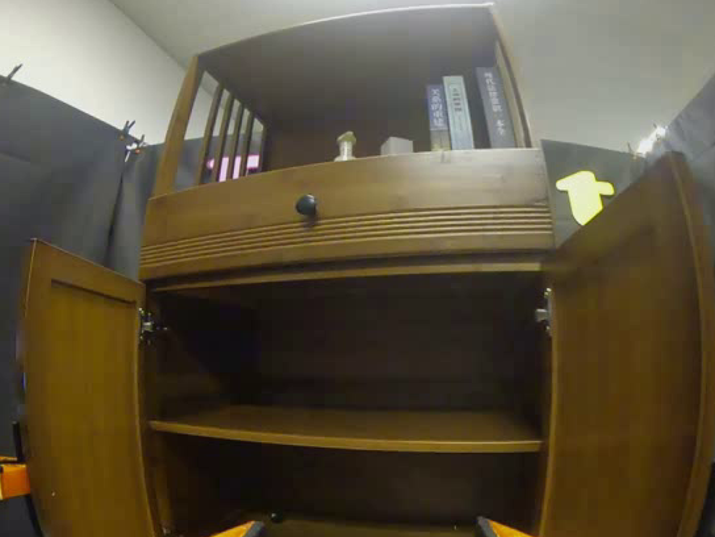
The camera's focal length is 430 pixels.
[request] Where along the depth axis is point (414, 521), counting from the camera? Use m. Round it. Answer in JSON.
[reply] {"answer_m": 0.75}
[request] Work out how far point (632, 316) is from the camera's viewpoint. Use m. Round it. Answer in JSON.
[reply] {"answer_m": 0.22}
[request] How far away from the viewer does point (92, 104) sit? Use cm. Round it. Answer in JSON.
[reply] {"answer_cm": 178}
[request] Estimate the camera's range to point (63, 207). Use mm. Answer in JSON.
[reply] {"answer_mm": 1149}
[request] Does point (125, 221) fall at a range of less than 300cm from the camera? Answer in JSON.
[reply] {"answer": true}
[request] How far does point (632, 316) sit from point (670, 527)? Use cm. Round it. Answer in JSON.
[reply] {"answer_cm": 15}
